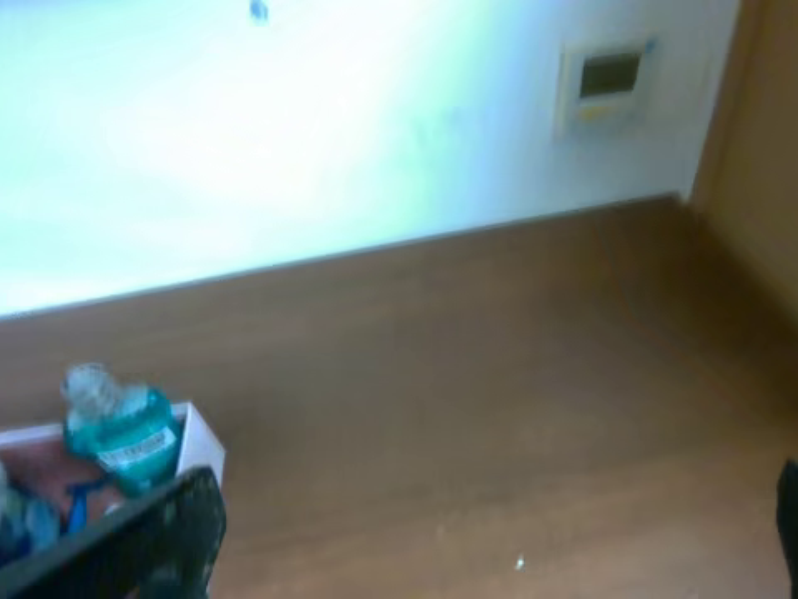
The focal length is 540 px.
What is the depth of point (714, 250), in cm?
78.8
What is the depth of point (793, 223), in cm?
68.2
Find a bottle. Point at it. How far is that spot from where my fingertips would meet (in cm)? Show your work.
Where the fingertips would meet: pixel (479, 496), depth ≈ 9.5 cm
Bottle: pixel (122, 426), depth ≈ 45.1 cm
Ahead = object depth - fingertip depth = 45.1 - 9.5 = 35.6 cm
Right of the fingertips ≈ -30.2 cm
Down from the fingertips ≈ 7.4 cm
Distance = sqrt(ahead^2 + right^2 + down^2) = sqrt(35.6^2 + (-30.2)^2 + 7.4^2) = 47.3 cm
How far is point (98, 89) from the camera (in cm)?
56.1
